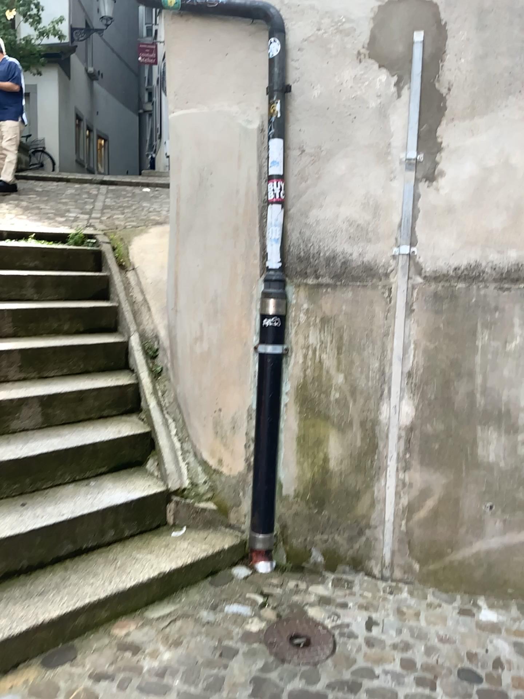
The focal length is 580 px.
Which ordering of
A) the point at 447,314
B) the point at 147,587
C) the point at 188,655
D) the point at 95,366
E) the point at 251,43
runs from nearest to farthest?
the point at 188,655 < the point at 147,587 < the point at 447,314 < the point at 251,43 < the point at 95,366

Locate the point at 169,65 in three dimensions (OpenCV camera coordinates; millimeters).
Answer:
(-441, -1328, 2799)

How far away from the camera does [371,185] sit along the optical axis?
2570 millimetres

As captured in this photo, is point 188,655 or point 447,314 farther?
point 447,314

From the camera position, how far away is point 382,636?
2.12 meters

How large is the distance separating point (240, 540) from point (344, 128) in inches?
74.9

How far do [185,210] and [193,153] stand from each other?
0.27m

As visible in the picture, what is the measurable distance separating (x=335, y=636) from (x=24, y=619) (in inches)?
42.9

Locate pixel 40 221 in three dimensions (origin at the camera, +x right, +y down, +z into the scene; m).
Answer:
(-1.79, -0.98, 4.73)

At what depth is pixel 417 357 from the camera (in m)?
2.49

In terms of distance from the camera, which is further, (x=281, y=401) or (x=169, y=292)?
(x=169, y=292)

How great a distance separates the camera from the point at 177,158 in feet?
9.26

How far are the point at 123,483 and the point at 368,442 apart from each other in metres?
1.14

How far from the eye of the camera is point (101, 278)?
409 cm

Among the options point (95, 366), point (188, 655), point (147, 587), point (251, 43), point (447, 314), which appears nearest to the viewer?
point (188, 655)

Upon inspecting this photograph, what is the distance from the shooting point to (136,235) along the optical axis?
4684 millimetres

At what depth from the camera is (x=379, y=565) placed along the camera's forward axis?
2514mm

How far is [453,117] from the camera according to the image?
2461 mm

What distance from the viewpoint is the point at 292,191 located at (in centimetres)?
266

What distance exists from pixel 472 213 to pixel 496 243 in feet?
0.53

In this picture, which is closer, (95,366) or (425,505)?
(425,505)

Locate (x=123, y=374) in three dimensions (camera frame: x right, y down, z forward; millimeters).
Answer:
(-782, 182, 3293)

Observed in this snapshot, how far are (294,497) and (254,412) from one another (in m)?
0.43
